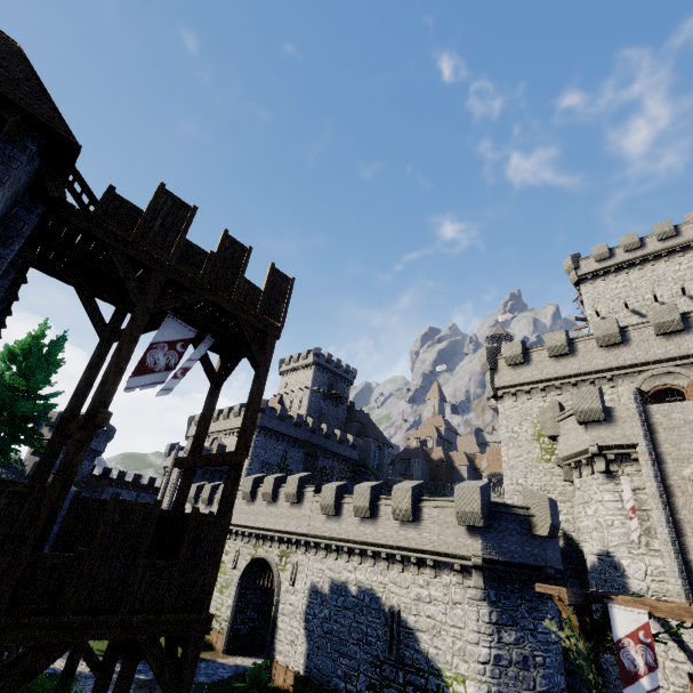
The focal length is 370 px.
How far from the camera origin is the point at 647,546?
55.8 ft

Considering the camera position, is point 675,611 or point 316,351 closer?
point 675,611

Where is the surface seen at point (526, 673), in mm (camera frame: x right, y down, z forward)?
(7752, 14093, 15744)

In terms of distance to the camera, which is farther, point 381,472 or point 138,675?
point 381,472

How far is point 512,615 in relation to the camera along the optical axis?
1669 centimetres

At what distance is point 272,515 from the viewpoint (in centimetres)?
2819

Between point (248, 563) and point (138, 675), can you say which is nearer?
point (138, 675)

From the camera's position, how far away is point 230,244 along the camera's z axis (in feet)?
38.4

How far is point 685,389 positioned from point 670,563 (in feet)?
33.4

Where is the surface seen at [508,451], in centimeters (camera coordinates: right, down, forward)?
(1152, 751, 2625)

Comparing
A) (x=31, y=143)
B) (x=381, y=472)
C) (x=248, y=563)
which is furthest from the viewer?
(x=381, y=472)

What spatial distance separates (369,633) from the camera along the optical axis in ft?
64.6

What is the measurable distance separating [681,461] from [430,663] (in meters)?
15.2

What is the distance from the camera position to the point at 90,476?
45.6 meters

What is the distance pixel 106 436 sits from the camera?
45606 millimetres

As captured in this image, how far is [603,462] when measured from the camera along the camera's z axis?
63.1 ft

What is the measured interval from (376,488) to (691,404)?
16824 millimetres

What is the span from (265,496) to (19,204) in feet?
86.0

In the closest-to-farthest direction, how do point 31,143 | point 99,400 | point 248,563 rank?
point 31,143 → point 99,400 → point 248,563

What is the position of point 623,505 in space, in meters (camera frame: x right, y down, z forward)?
(13.63, 7.82, 18.20)

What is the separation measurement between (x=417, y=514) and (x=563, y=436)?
10.2 metres

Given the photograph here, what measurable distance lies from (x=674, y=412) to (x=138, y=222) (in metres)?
24.4

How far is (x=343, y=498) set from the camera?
960 inches
